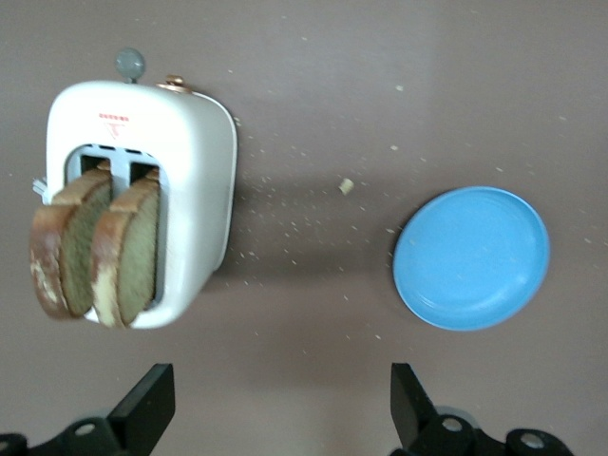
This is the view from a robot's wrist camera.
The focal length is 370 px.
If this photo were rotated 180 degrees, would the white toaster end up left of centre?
No

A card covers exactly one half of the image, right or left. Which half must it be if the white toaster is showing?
Right

